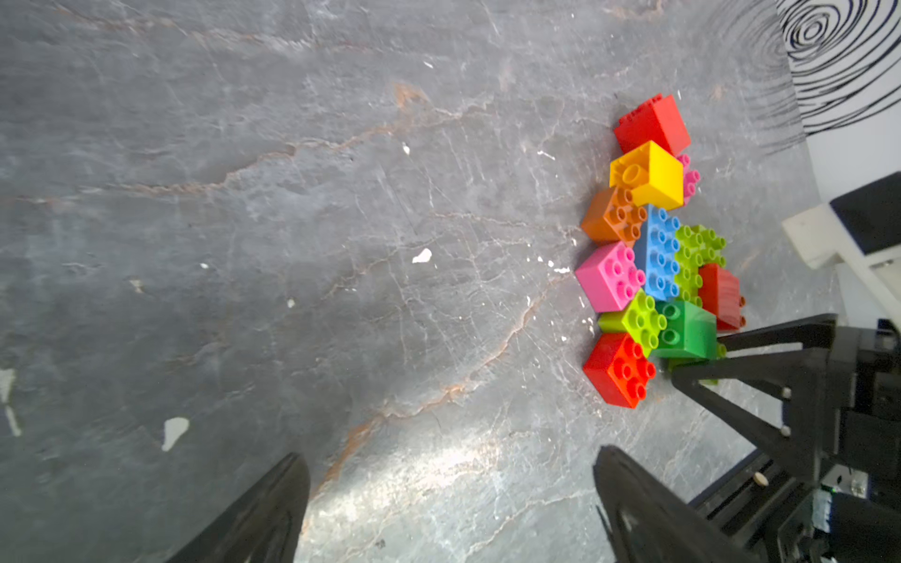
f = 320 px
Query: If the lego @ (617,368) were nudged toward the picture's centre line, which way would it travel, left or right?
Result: left
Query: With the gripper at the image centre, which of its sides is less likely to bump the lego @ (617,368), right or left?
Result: left
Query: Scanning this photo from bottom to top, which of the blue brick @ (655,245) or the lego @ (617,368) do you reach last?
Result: the blue brick
